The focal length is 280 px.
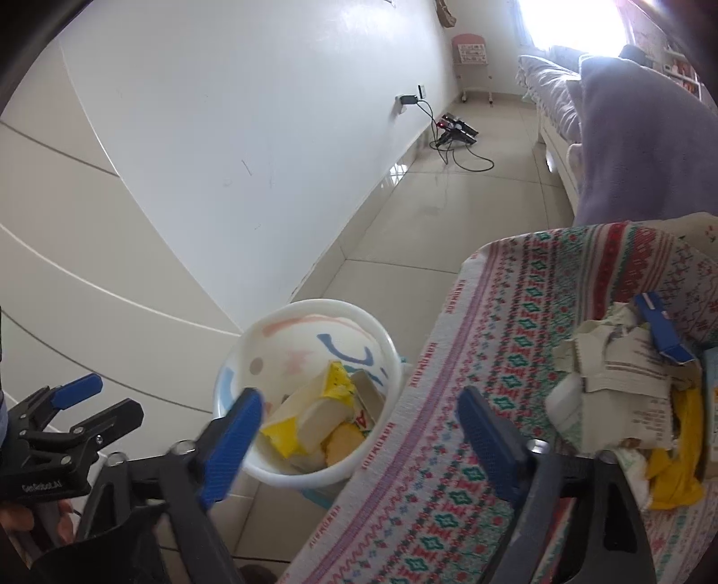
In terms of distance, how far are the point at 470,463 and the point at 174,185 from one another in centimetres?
51.0

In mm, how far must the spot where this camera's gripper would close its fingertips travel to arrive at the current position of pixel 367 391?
227

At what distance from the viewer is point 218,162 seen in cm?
39.7

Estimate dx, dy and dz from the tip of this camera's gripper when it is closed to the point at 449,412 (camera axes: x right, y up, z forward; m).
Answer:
(0.062, -0.034, 0.051)

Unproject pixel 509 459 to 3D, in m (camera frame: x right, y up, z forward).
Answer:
(0.043, -0.042, 0.063)

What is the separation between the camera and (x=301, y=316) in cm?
30.1

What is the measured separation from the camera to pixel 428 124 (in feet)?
4.311

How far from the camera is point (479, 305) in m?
0.226

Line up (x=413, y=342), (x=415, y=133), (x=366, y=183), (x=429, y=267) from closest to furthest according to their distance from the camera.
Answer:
(x=413, y=342) → (x=429, y=267) → (x=366, y=183) → (x=415, y=133)

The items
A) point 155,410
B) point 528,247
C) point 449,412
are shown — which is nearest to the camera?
point 449,412

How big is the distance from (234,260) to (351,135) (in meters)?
0.538

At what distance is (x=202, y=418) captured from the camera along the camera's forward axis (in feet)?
1.125

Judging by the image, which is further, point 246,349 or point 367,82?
point 367,82

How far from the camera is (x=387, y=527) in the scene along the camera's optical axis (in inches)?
5.56

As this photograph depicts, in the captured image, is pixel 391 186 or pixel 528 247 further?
pixel 391 186

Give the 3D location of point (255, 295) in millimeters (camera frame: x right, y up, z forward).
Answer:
(-218, 34, 555)

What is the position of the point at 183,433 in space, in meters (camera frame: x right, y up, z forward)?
(-0.248, -0.171, 0.309)

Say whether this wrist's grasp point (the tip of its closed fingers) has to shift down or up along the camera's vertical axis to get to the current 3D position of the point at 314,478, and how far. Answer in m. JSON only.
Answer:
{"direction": "down", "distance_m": 0.091}

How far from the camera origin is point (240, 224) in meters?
0.482

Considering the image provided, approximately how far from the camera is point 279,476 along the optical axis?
7.48 inches

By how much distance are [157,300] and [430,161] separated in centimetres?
123.0

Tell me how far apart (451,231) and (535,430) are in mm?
732

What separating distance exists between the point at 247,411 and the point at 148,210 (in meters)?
0.401

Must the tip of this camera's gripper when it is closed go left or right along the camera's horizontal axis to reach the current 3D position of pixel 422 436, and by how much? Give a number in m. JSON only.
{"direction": "right", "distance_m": 0.042}

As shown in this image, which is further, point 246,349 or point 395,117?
point 395,117

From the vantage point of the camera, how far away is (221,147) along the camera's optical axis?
0.392 metres

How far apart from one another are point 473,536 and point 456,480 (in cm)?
4.3
